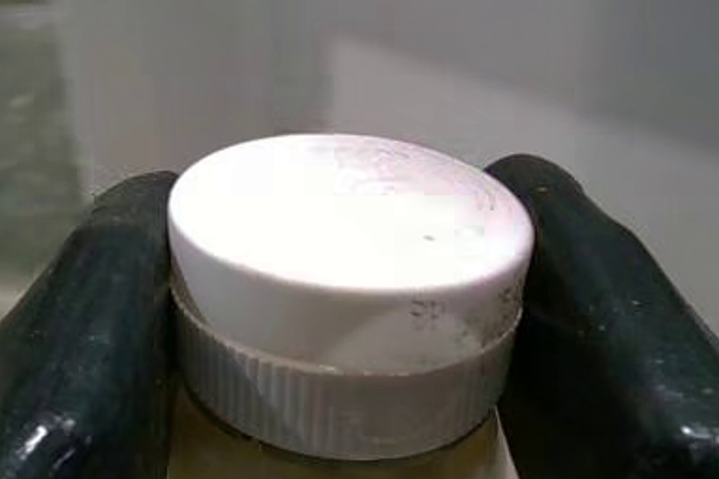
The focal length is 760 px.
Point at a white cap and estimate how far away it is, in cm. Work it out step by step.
Pixel: (351, 267)
Opposite edges: (177, 297), (519, 297)
Size in pixels = 519 − 177 = 342 px
Real size ≈ 3.1 cm
Depth = focal length × real size ÷ size in pixels = 760 × 3.1 ÷ 342 = 6.9 cm
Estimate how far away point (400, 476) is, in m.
0.070
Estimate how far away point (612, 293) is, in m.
0.065
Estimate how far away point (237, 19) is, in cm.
36.4
